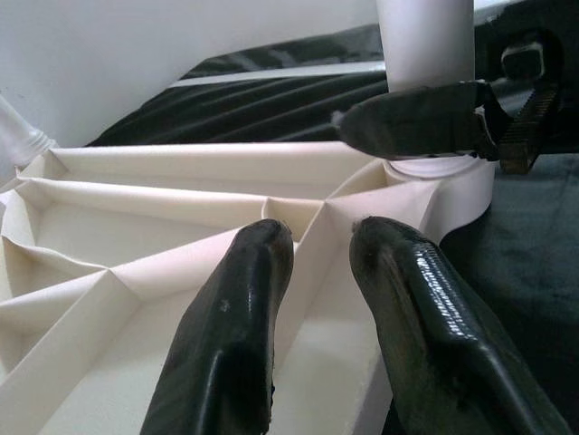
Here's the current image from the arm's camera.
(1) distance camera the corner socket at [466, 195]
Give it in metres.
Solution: 0.187m.
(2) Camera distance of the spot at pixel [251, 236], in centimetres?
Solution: 8.4cm.
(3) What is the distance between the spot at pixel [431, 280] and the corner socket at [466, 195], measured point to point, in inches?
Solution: 5.6in.
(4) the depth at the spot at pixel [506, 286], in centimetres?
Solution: 16.4cm.
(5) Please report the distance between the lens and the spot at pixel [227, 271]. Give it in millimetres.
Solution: 70mm.
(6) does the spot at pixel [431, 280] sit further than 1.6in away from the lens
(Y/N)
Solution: Y.
